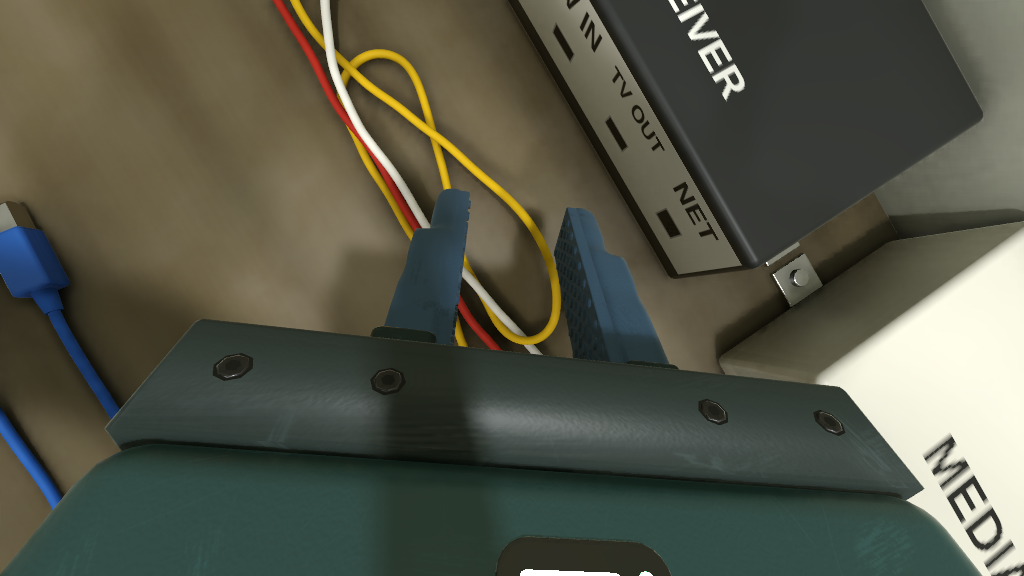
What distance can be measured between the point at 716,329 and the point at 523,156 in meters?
0.140

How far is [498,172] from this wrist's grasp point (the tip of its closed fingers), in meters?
0.073

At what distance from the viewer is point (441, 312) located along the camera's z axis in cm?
9.2

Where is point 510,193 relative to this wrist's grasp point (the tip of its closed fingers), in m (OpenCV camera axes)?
(-0.002, -0.025, 0.063)

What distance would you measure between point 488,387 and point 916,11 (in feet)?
0.795

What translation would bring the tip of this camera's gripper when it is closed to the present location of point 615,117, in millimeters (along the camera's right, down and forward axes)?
(46, -53, 34)

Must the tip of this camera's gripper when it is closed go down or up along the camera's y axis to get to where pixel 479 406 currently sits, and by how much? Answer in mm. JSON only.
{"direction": "down", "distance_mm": 40}

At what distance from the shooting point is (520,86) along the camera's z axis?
217 mm

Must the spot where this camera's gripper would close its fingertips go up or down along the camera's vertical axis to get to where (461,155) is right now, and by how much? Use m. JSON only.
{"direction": "up", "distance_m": 0.040}

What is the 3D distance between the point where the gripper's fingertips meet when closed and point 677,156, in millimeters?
71

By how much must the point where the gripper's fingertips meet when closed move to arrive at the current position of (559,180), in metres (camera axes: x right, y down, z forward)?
(0.024, -0.033, 0.067)

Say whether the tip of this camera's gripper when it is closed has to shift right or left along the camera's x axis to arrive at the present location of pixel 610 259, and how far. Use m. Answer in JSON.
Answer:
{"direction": "right", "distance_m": 0.028}

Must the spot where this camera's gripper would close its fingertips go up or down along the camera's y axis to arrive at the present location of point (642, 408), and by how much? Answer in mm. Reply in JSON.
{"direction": "down", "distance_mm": 42}

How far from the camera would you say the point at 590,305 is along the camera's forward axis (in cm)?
10.7

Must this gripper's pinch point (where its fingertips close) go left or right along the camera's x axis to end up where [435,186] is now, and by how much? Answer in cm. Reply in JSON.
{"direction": "left", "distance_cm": 3.9}

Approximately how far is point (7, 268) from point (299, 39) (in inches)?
6.18

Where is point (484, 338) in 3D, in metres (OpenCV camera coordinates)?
(-0.013, 0.025, 0.202)

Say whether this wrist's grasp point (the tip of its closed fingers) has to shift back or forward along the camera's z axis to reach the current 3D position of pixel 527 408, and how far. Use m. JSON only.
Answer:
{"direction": "back", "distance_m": 0.091}

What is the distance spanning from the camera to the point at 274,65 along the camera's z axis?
0.202m

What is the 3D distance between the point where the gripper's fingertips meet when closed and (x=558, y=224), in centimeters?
7.0
